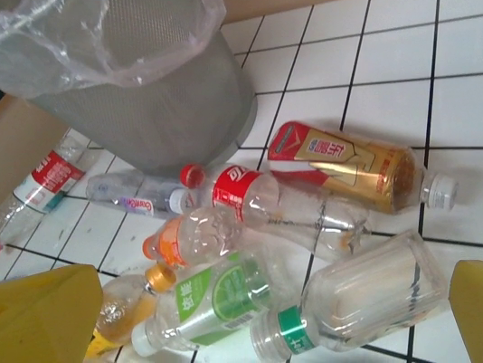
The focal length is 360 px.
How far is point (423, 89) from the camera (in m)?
0.420
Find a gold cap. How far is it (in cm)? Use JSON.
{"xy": [159, 276], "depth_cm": 37.8}
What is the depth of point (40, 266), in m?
0.539
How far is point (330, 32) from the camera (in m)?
0.555
